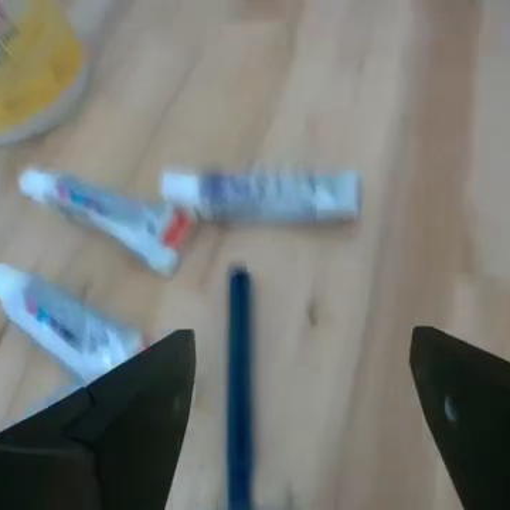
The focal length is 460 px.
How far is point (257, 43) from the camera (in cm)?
31.5
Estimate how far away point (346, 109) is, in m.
0.265
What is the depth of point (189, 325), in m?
0.214
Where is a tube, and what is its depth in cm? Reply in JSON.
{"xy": [88, 340], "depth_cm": 20.7}
